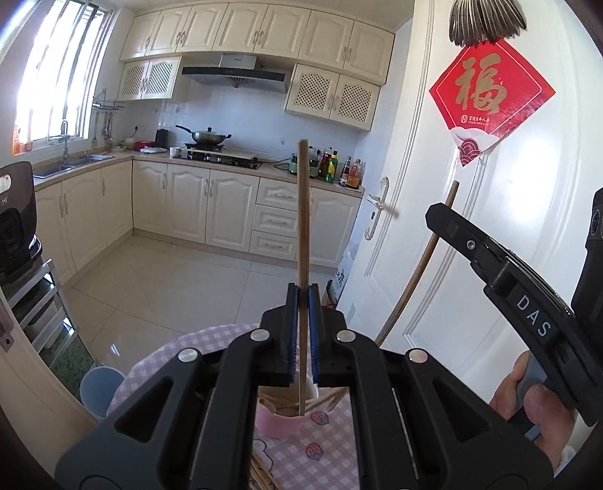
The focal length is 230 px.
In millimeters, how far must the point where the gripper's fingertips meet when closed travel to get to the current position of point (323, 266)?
1929

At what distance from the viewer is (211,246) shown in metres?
1.931

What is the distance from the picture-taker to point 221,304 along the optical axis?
4.624 ft

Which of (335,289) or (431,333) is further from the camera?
(335,289)

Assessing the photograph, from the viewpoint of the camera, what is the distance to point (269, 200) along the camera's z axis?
5.857 feet

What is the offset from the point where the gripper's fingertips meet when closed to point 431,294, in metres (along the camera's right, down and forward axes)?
(0.331, 0.127, 0.393)

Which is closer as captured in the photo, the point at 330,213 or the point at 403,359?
the point at 403,359

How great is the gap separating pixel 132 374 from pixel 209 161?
1.751 metres

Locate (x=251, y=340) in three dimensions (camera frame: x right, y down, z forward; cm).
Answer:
(-1.8, 3.8, 7.5)

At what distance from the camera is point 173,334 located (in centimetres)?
106.2

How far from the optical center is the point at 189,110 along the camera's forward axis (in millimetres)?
1910

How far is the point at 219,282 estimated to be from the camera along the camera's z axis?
161.1 cm

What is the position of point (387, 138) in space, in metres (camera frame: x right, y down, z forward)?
(0.609, -0.677, 1.511)

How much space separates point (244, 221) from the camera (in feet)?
6.054

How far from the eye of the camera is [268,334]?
0.255ft

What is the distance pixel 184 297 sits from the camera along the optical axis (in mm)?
1355

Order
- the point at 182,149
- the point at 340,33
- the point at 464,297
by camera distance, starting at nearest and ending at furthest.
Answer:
the point at 464,297, the point at 340,33, the point at 182,149

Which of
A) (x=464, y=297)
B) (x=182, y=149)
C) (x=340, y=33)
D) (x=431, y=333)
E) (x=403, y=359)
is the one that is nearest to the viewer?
(x=403, y=359)

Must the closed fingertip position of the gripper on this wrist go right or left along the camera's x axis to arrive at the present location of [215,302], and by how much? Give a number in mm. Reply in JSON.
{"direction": "left", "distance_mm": 577}

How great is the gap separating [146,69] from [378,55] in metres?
2.163

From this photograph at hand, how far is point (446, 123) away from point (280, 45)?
1614 mm

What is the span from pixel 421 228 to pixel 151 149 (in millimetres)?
2233

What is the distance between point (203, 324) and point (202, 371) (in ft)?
4.506

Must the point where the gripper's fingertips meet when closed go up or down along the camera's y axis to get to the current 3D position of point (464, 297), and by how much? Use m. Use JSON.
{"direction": "down", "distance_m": 0.112}

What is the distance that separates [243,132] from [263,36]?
953mm

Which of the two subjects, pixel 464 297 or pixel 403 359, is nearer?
pixel 403 359

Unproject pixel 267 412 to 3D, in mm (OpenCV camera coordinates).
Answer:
(-42, 212, 210)
